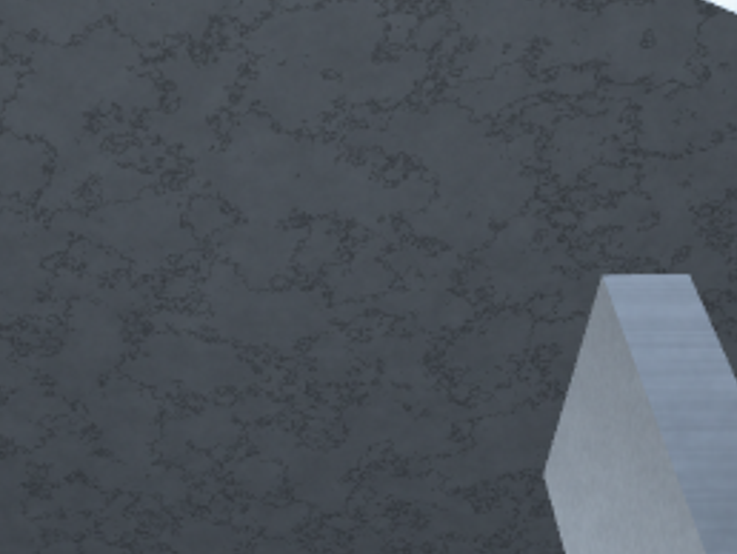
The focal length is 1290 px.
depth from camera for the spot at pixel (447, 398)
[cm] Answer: 191.5 cm
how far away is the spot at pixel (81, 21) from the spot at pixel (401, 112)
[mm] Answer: 390 mm
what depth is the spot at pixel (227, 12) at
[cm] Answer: 138.8 cm
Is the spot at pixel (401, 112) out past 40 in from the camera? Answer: Yes
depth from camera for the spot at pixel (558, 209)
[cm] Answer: 166.3 cm
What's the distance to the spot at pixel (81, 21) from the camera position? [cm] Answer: 137.3 cm
